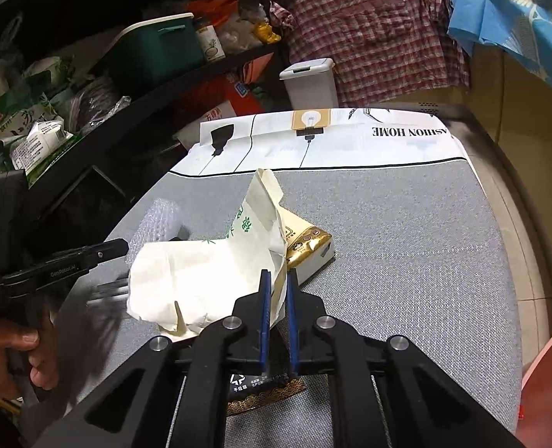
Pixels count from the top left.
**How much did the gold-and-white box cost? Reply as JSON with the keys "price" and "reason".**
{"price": null, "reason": "The photo does not show what the box cost."}

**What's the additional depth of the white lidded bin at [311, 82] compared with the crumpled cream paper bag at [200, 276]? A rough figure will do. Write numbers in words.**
Fifty-nine centimetres.

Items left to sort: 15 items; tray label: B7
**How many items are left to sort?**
15 items.

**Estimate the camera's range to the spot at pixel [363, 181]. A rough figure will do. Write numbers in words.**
Twenty-three centimetres.

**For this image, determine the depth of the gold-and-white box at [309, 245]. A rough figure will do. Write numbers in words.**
Sixteen centimetres.

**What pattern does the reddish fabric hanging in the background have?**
A checked pattern.

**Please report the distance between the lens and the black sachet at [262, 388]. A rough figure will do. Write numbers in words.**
Twelve centimetres.

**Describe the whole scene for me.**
A black gripper reaches over a table with a grey cover, where a few items such as a crumpled cream paper piece and a small box lie close together. Part of a hand and another black device show at the left edge. Behind the table are a cluttered dark shelf, a white bin and some hanging fabric.

